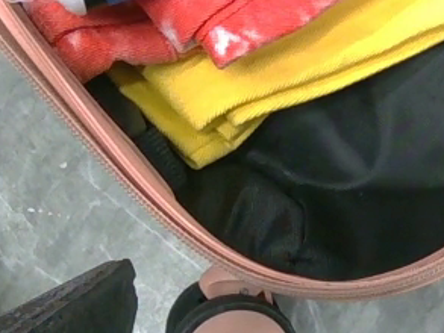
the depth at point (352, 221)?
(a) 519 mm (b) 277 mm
(b) 277 mm
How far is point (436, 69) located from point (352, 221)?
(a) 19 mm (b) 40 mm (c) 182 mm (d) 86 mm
(d) 86 mm
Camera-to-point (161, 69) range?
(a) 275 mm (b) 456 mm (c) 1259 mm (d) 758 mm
(a) 275 mm
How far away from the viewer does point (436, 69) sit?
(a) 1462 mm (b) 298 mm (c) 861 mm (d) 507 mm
(b) 298 mm
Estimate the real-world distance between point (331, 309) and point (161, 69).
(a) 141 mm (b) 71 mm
(a) 141 mm
